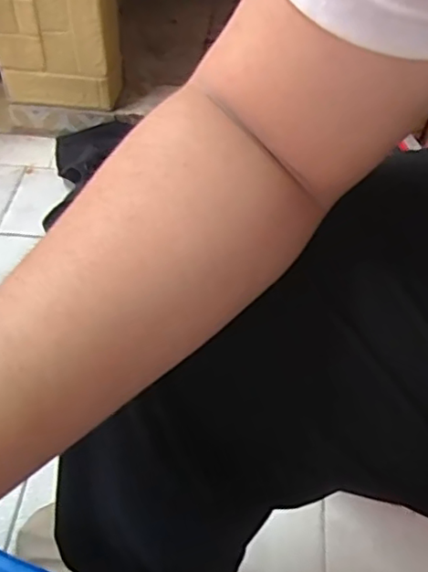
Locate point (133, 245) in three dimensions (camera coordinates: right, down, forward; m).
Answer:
(-0.033, -0.017, 0.238)

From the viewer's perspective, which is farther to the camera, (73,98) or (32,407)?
(73,98)

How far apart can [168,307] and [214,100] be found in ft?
0.334

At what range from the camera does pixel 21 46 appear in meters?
1.142

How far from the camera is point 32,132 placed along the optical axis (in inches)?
51.63

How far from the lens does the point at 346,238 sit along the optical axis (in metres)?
0.311

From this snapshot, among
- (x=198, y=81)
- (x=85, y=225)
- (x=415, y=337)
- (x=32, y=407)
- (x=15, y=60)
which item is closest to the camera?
(x=32, y=407)

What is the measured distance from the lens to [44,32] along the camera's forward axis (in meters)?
1.124

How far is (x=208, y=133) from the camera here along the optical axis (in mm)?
262

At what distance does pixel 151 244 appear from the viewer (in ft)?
0.783

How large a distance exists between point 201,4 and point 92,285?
1494mm

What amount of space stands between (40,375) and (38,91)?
1145mm

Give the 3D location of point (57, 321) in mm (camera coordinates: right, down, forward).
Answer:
(-61, 13, 227)

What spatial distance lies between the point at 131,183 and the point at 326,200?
0.333ft

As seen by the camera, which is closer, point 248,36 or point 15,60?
point 248,36

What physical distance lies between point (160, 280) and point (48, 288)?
0.146 feet

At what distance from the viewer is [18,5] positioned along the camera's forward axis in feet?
3.539

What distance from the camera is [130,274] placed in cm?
23.5

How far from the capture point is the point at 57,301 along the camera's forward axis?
22.9cm

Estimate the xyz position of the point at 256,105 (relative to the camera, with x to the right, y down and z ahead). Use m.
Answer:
(0.018, -0.077, 0.254)

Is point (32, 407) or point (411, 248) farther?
point (411, 248)

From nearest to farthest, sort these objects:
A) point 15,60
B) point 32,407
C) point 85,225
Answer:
point 32,407 → point 85,225 → point 15,60

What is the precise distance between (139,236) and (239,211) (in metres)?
0.044
